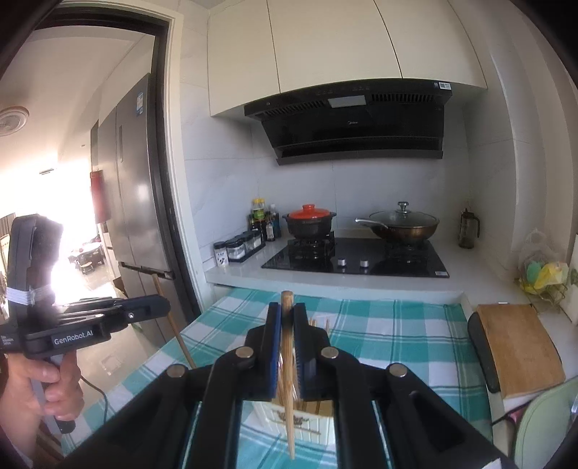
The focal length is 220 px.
How far into the scene is the checked cloth @ [379, 332], counting from the camera? Answer in a sentence. The distance from the camera to the checked cloth @ [379, 332] is 54.1 cm.
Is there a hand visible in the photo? Yes, a hand is visible at the left edge.
From this vantage point, how far off is the point at [259, 182]? Tell me briefly. The point at [259, 182] is at a depth of 133.4 cm.
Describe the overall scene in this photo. This is a kitchen seen past dark gripper fingers, with a black range hood above a black cooktop holding a pot and a pan. A teal and white checked cloth covers the surface in front, where a light basket holds wooden sticks or utensils. On the left, a hand holds a black device near a doorway, with a tall grey refrigerator beyond it.
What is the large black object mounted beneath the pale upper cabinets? It is a range hood.
Of the point at [321, 193] and the point at [154, 96], which one is farther from the camera? Answer in a sentence. When the point at [154, 96] and the point at [321, 193] are compared by camera distance, the farther is the point at [321, 193].
